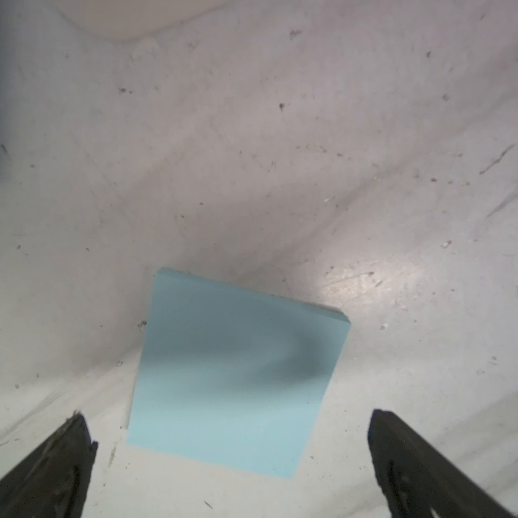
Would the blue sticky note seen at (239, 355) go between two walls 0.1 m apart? yes
